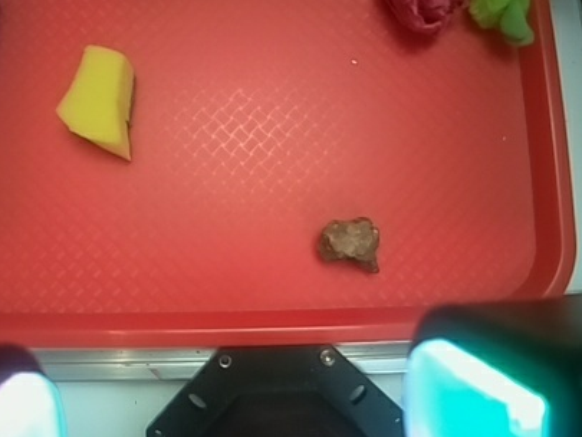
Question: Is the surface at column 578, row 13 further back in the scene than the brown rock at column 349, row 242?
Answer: yes

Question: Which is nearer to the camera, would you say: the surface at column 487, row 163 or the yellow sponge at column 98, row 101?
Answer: yellow sponge at column 98, row 101

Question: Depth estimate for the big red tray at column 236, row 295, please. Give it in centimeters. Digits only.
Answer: 28.8

